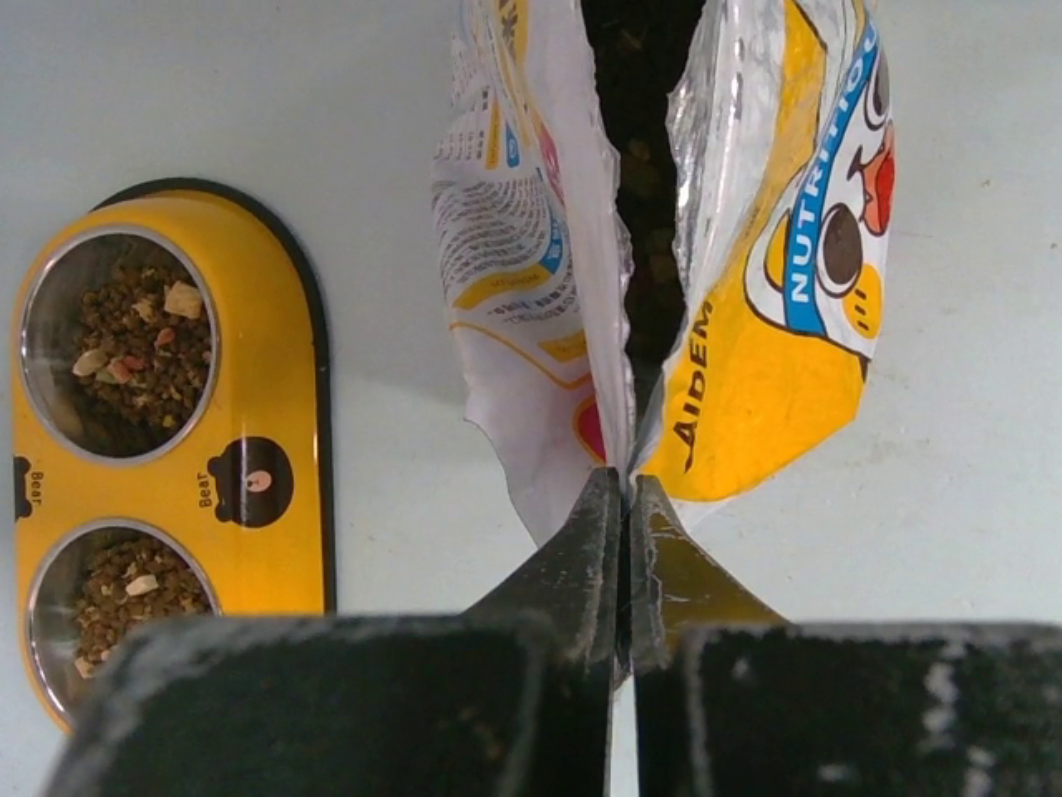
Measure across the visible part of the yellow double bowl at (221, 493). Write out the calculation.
Physical size ≈ 18.4 cm
Opposite edges: (15, 457), (325, 449)
Apparent size = √((325 − 15)² + (457 − 449)²) = 310 px
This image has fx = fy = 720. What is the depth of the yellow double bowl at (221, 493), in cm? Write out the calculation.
Distance = focal length × physical size / apparent size = 720 × 18.4 / 310 = 42.7 cm
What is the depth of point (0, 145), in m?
0.48
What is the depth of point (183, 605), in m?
0.43
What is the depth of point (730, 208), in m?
0.14
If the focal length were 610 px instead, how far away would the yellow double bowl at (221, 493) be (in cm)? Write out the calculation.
Distance = focal length × physical size / apparent size = 610 × 18.4 / 310 = 36.2 cm
